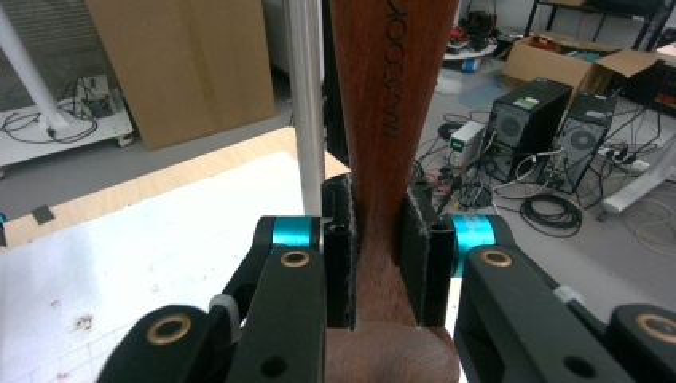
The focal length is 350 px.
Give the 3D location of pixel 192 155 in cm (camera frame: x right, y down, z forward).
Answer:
(-74.9, -18.1, 177.8)

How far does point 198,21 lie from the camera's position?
1.60 metres

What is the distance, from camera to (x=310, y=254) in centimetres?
6.9

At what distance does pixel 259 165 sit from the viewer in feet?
1.95

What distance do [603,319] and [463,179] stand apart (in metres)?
0.71

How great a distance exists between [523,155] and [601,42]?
1.51 meters

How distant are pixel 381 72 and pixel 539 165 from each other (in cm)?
168.2

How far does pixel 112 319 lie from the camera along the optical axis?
0.37m

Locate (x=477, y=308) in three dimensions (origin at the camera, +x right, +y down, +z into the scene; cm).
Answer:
(2.6, 2.2, 6.4)

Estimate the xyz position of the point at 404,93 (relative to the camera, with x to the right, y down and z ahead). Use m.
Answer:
(0.013, -0.019, 0.069)

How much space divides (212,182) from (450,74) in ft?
8.03

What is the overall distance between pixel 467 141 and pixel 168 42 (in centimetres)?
144.0

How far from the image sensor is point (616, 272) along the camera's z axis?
3.897 ft

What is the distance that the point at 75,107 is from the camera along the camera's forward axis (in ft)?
6.33

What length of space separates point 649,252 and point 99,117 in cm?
261.4

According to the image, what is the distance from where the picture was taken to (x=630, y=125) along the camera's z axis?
191.6cm

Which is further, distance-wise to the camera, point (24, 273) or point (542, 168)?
point (542, 168)

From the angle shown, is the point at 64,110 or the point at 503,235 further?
the point at 64,110

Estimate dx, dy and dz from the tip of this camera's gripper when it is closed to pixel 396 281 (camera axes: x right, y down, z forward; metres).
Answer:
(0.008, 0.020, -0.013)

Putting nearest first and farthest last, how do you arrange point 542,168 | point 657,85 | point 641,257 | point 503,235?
point 503,235
point 641,257
point 542,168
point 657,85

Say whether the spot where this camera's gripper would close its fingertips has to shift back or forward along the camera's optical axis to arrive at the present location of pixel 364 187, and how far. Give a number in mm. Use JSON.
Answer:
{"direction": "back", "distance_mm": 26}

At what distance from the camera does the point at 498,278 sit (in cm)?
6.2

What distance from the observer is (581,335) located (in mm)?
49

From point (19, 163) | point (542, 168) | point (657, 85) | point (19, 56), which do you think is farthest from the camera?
point (657, 85)

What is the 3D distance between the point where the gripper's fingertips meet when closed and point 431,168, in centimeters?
163.5

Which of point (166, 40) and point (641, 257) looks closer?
point (641, 257)

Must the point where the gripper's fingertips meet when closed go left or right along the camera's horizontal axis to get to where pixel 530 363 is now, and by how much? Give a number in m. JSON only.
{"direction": "right", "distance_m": 0.017}
